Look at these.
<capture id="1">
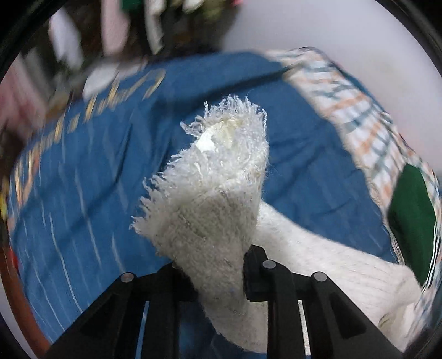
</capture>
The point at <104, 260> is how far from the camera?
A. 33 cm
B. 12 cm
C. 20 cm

C

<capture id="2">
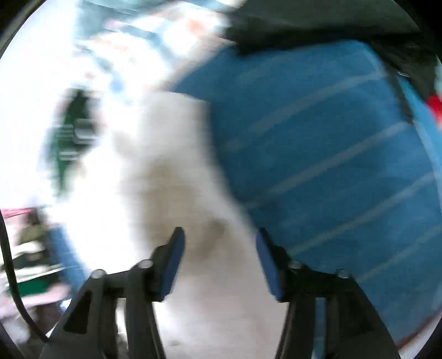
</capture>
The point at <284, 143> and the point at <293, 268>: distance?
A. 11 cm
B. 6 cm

A

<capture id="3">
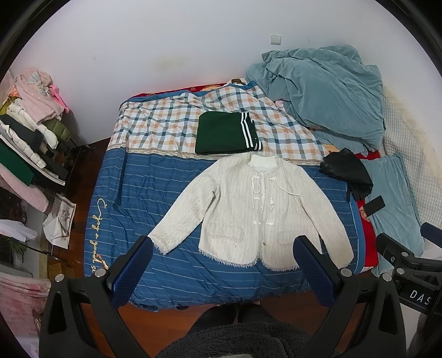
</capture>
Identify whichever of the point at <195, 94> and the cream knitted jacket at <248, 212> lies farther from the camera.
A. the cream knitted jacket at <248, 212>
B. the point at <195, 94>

B

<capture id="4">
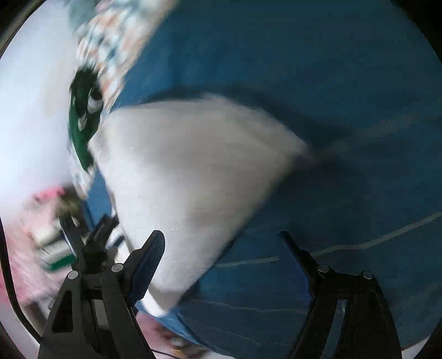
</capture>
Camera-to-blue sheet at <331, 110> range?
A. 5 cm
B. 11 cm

B

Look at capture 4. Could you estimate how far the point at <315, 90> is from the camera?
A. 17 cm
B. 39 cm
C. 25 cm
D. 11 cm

D

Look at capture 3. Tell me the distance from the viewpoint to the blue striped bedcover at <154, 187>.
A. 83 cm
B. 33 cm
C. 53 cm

A

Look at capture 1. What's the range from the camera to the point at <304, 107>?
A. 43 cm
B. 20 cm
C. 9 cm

A

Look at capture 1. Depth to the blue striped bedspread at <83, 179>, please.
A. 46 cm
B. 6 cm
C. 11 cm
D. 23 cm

D

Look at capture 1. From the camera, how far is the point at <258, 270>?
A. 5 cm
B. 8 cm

B

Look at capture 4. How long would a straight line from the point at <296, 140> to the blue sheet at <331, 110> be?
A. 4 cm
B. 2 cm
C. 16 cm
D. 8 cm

A

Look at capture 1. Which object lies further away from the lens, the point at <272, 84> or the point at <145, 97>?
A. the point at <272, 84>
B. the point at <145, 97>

A

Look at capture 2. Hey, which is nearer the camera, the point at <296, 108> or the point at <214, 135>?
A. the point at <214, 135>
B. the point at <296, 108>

B

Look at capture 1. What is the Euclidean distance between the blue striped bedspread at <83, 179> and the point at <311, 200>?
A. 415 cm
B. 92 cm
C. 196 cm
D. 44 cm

D

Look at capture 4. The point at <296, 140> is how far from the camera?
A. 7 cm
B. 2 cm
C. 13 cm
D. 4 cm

C

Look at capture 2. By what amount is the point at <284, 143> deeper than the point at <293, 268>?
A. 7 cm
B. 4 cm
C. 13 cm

A

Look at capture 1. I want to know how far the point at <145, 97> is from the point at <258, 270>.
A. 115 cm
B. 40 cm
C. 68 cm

B

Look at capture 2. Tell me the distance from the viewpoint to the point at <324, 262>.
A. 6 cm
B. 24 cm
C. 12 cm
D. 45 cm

C

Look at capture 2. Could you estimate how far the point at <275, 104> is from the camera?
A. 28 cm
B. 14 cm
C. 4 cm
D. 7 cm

B

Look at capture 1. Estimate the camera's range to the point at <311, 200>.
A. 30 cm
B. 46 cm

A

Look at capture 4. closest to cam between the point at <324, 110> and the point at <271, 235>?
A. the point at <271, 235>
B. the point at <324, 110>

B

